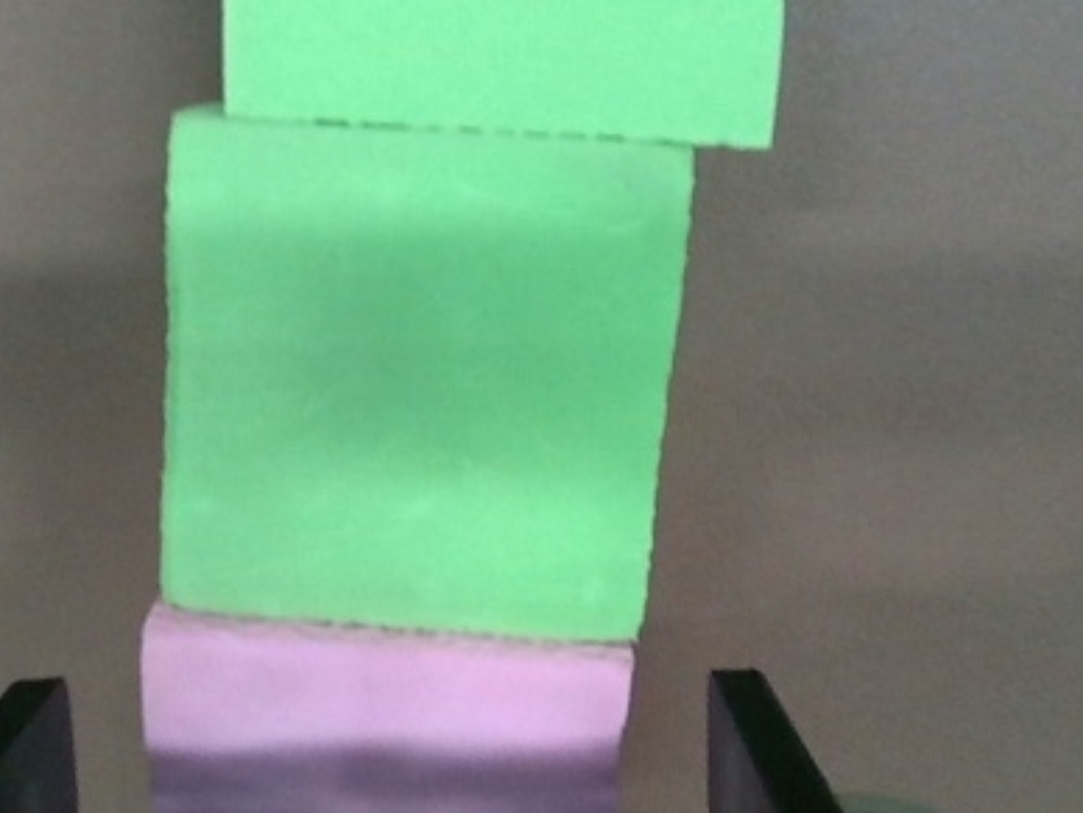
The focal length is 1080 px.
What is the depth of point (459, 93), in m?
0.129
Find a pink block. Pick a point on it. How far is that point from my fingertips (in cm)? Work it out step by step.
Where the fingertips would meet: at (396, 688), depth ≈ 16.4 cm
Pink block: at (383, 797), depth ≈ 14.5 cm
Ahead = object depth - fingertip depth = 14.5 - 16.4 = -1.9 cm
Right of the fingertips ≈ 0.0 cm
Down from the fingertips ≈ 0.8 cm
Straight-line distance = √(ahead² + right² + down²) = √((-1.9)² + 0.0² + 0.8²) = 2.1 cm
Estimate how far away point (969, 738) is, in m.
0.200
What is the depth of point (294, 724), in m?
0.144
